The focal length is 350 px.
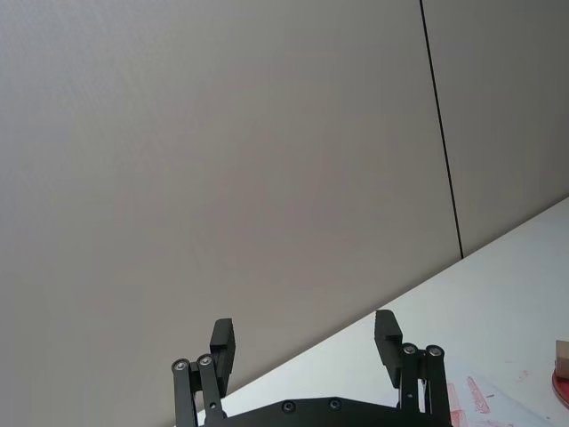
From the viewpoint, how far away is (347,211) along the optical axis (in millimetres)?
458

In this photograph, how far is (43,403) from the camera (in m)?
0.334

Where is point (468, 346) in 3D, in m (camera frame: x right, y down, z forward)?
(0.182, 0.129, 0.341)

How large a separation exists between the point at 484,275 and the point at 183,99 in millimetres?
403

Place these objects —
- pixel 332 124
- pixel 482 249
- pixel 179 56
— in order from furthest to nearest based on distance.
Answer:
pixel 482 249 → pixel 332 124 → pixel 179 56

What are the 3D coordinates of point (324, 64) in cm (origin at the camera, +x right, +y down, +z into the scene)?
(4.8, -17.9, 41.4)

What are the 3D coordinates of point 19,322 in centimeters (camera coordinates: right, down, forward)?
(-24.1, 9.8, 31.6)

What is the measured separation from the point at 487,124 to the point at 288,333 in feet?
1.496

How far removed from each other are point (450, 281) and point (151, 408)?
0.378 meters

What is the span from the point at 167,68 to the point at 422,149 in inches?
14.12

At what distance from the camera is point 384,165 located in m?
0.476

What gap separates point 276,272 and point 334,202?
0.116m

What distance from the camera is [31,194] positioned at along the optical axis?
0.306m

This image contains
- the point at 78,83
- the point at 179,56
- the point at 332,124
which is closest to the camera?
the point at 78,83

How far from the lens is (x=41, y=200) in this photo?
1.017 feet

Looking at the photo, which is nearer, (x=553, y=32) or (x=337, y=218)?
(x=337, y=218)

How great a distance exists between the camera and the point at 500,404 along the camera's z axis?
11.17 inches

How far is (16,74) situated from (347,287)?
1.382ft

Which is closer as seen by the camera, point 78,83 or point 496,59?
point 78,83

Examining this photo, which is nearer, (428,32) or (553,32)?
(428,32)

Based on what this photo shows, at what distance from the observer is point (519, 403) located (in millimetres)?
280

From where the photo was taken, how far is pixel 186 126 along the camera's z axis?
1.166 feet

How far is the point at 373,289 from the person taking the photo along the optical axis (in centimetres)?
49.8
